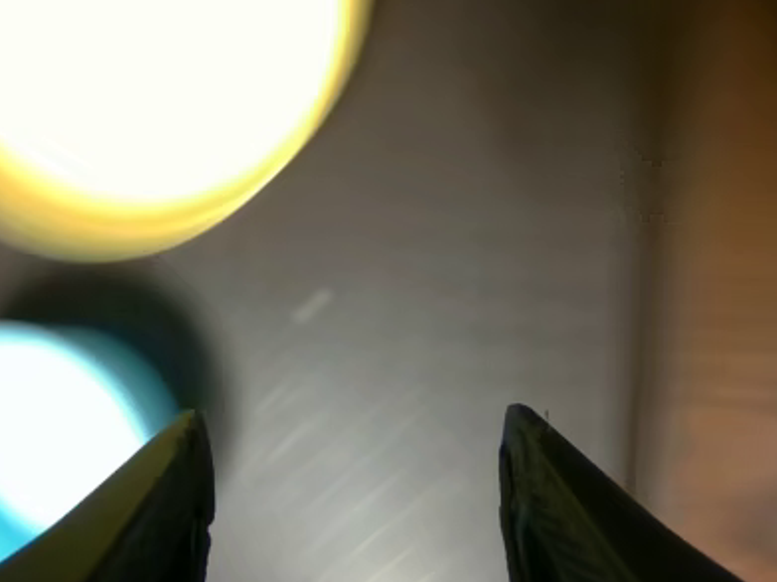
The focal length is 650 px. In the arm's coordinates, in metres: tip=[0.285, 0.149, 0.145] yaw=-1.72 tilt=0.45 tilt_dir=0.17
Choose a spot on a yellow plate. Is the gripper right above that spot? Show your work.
Yellow plate: pixel (122, 10)
Going straight down, the gripper lands at: (405, 317)
Offset right in the picture: about -0.112 m
Offset up in the picture: about 0.120 m
Picture right, in the arm's axes = (cos(yaw), sin(yaw)) = (cos(-1.72), sin(-1.72)) = (-0.149, -0.989)
Picture up, in the arm's axes = (-sin(yaw), cos(yaw)) = (0.989, -0.149)
Move = offset right * picture right + offset up * picture up = -0.112 * (-0.149, -0.989) + 0.120 * (0.989, -0.149) = (0.135, 0.093) m
Target = tip + move = (0.285, 0.149) + (0.135, 0.093) = (0.420, 0.242) m
Distance to move = sqrt(0.135^2 + 0.093^2) = 0.164 m
Lined up (within 0.02 m)? 0.164 >= 0.02, so no
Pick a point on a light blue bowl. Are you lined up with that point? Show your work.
Light blue bowl: pixel (20, 406)
Going straight down, the gripper lands at: (405, 317)
Offset right in the picture: about -0.154 m
Offset up in the picture: about -0.039 m
Picture right, in the arm's axes = (cos(yaw), sin(yaw)) = (cos(-1.72), sin(-1.72)) = (-0.149, -0.989)
Picture up, in the arm's axes = (-sin(yaw), cos(yaw)) = (0.989, -0.149)
Move = offset right * picture right + offset up * picture up = -0.154 * (-0.149, -0.989) + (-0.039) * (0.989, -0.149) = (-0.016, 0.158) m
Target = tip + move = (0.285, 0.149) + (-0.016, 0.158) = (0.269, 0.307) m
Distance to move = sqrt((-0.016)^2 + 0.158^2) = 0.159 m
Lined up (within 0.02 m)? 0.159 >= 0.02, so no
